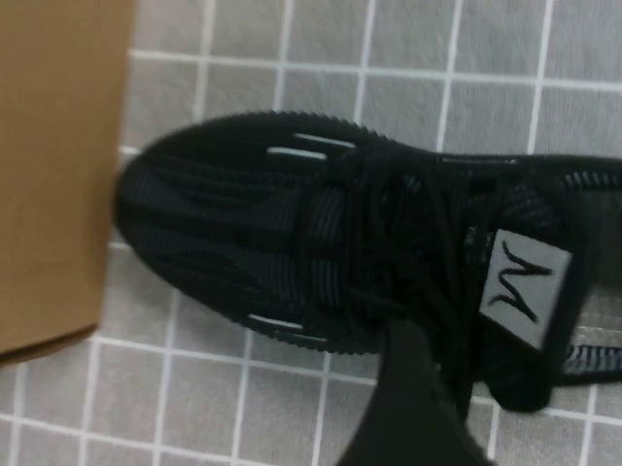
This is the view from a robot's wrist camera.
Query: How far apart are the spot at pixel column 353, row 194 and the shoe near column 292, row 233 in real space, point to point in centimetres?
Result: 2.9
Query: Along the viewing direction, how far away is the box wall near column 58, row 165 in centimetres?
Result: 24.2
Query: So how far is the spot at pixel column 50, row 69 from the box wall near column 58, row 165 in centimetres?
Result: 3.8
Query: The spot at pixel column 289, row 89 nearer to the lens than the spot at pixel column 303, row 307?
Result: no
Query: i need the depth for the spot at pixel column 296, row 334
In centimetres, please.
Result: 24.8
